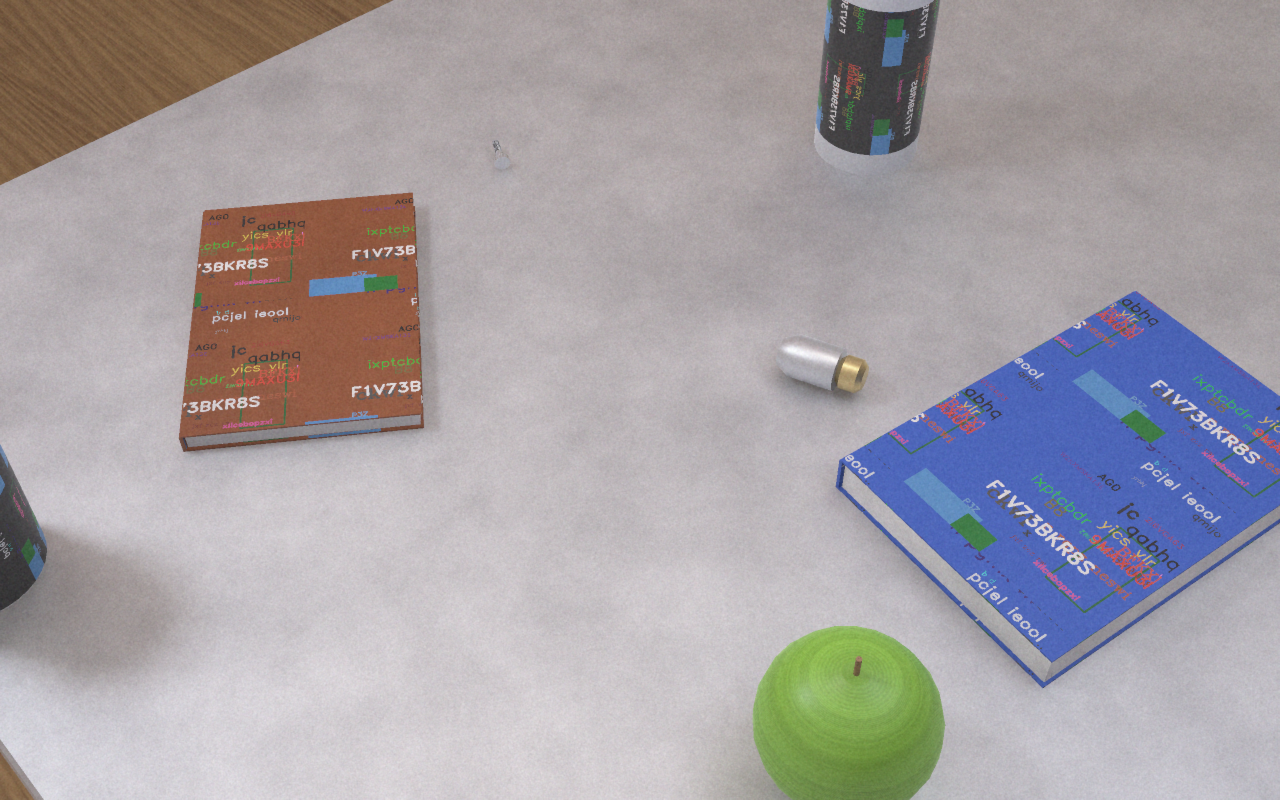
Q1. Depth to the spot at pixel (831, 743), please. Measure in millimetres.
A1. 571mm

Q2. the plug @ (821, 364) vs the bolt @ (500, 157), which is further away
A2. the bolt

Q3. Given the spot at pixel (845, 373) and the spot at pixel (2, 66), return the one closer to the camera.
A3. the spot at pixel (845, 373)

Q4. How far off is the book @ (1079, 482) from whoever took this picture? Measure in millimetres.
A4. 710mm

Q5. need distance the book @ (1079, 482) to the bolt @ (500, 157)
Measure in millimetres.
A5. 393mm

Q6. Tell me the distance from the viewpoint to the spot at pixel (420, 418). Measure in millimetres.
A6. 767mm

